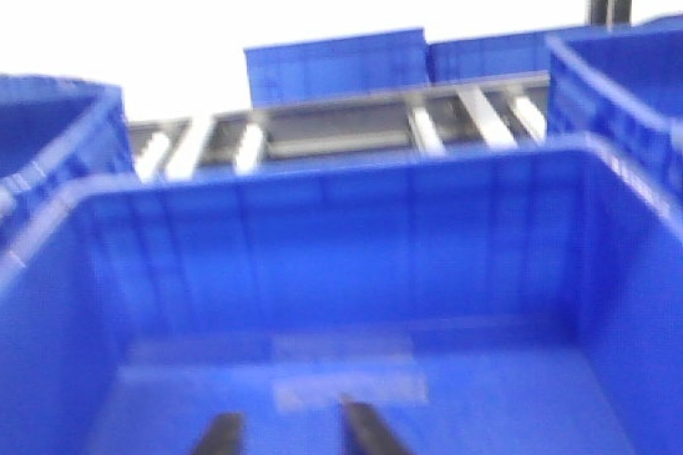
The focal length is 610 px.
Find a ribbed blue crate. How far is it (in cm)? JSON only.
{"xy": [385, 61], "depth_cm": 148.6}
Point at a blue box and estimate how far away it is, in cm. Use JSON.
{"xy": [517, 52], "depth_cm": 177.6}
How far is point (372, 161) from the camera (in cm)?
49.2
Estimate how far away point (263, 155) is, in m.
1.130
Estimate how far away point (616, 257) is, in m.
0.438
